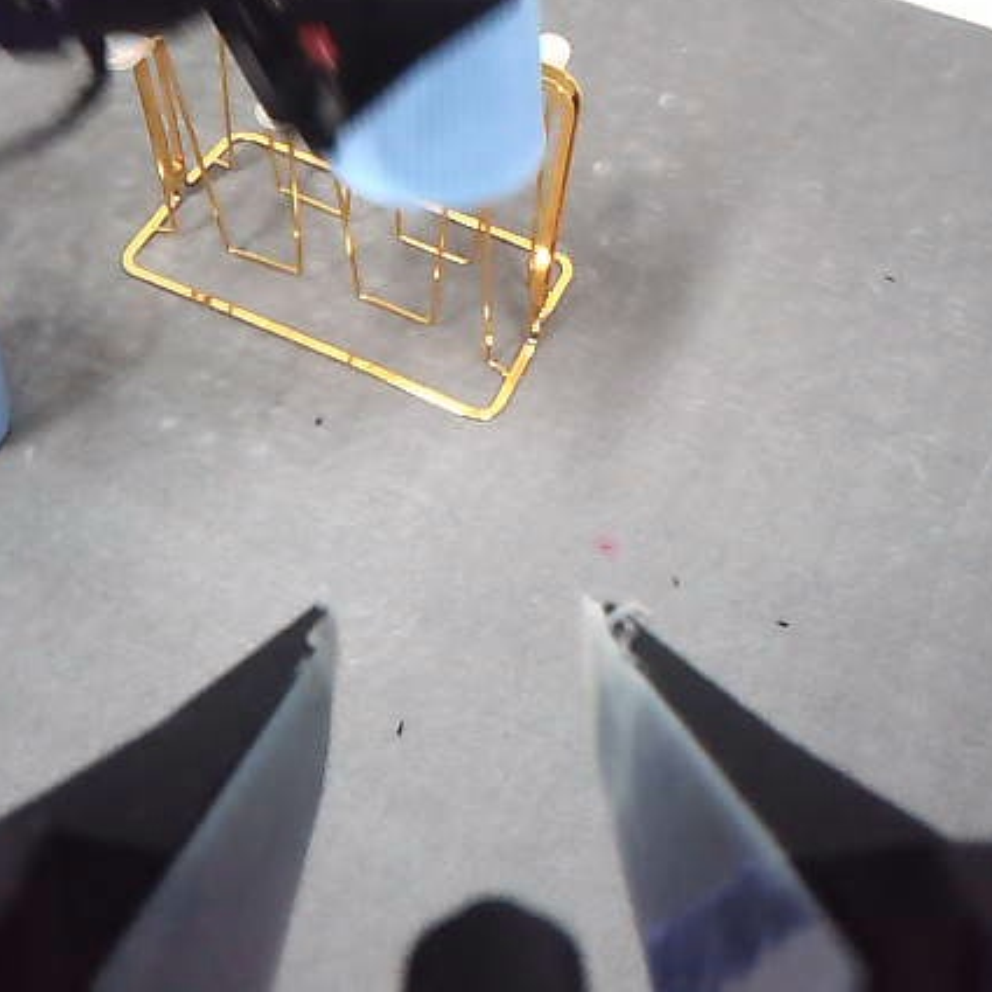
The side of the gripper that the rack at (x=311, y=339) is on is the left.
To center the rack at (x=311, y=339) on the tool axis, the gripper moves 8.9 cm to the left and 8.6 cm down.
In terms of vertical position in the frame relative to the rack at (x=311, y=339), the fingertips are further down.
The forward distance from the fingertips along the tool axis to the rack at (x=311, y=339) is 42.5 cm.
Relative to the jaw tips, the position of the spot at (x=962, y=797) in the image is lower.
